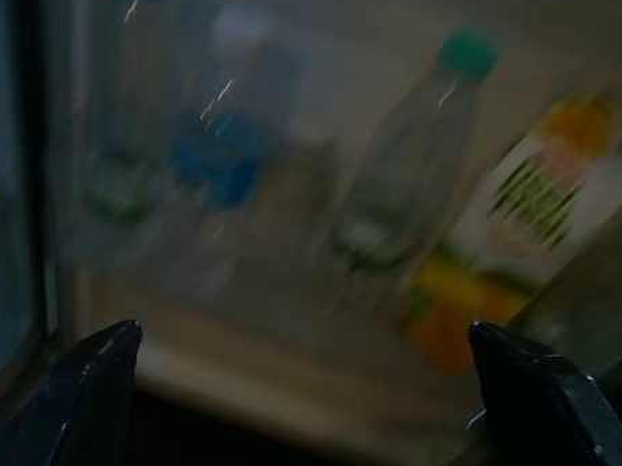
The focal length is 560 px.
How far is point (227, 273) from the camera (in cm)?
39.9
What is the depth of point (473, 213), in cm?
34.6
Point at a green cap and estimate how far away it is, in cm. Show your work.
Pixel: (464, 55)
Endpoints: (443, 42), (494, 63)
Size in the image = √((494 - 443)² + (63 - 42)²) = 55 px
Real size ≈ 3.1 cm
Depth = focal length · real size / size in the image = 560 · 3.1 / 55 = 31.6 cm
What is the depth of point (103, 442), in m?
0.086
